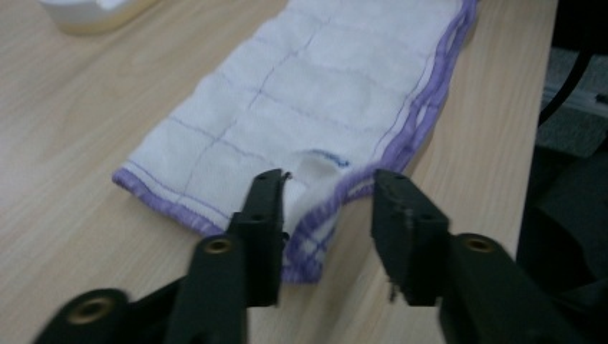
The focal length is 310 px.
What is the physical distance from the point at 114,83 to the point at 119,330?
0.204 meters

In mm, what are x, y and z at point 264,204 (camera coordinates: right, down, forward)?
(-11, 9, 83)

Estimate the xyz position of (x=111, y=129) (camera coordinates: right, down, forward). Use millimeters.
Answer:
(-116, -26, 186)

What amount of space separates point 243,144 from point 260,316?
0.289 ft

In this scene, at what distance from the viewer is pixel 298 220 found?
0.112 m

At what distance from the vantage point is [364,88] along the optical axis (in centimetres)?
19.1

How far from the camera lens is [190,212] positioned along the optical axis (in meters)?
0.149

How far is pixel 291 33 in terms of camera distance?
22.9 centimetres

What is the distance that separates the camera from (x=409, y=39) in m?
0.215

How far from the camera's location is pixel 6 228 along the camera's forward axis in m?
0.150

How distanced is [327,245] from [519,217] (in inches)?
3.77

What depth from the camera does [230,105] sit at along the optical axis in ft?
0.607

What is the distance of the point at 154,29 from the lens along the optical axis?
0.245 m

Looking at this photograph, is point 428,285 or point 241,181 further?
point 241,181

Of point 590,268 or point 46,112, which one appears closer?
point 46,112

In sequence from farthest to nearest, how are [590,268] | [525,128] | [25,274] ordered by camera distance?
1. [590,268]
2. [525,128]
3. [25,274]

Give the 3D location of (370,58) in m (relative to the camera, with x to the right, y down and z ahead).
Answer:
(0.045, -0.076, 0.208)

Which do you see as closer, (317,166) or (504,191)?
(317,166)

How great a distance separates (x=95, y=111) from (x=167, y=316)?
18.0 cm

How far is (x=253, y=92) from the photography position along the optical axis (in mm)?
194

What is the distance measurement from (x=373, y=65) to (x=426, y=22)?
6.0 centimetres

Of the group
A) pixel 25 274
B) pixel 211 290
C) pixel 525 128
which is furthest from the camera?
pixel 525 128

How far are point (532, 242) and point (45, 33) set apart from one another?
410 millimetres
